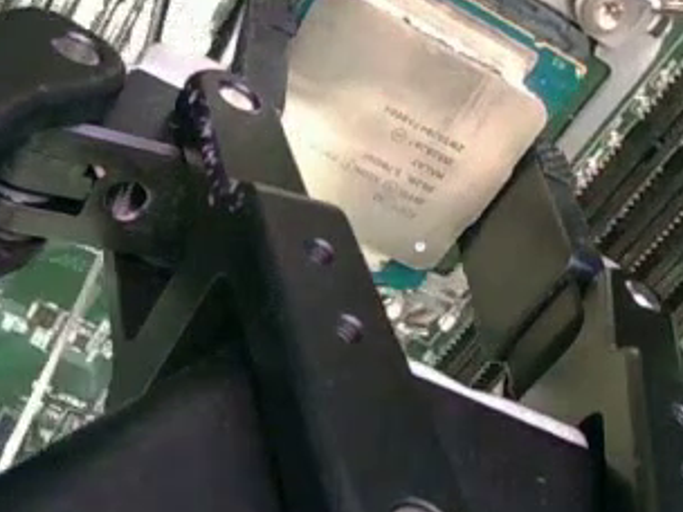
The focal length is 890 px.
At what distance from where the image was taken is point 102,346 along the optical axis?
0.194 metres

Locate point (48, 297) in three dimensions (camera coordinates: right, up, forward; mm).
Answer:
(-61, -8, 187)

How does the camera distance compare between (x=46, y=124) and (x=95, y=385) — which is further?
(x=95, y=385)

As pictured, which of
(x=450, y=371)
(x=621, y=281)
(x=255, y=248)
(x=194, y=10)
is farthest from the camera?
(x=450, y=371)

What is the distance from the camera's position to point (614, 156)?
166 millimetres

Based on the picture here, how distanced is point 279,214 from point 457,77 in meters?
0.059

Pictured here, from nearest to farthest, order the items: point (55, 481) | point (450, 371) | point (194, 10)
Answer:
point (55, 481), point (194, 10), point (450, 371)

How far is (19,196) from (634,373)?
2.87 inches

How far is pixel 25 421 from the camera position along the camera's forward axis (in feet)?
0.672

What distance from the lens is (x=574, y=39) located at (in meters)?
0.149

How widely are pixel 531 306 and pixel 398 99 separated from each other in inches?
1.49

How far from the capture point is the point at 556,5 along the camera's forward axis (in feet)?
0.488

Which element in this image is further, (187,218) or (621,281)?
(621,281)

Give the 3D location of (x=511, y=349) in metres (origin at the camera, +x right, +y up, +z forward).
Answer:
(0.025, -0.014, 0.136)

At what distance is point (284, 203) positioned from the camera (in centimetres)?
9.3

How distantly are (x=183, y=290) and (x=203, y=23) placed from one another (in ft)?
0.229

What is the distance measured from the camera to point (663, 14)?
0.484ft

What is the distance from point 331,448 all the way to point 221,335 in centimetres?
2.8

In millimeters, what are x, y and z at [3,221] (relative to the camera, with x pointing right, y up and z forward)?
(-38, 4, 100)

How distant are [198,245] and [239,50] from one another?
0.047 metres

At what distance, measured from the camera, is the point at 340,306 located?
0.083m

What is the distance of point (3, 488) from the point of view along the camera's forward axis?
0.064 metres

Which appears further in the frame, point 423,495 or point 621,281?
point 621,281
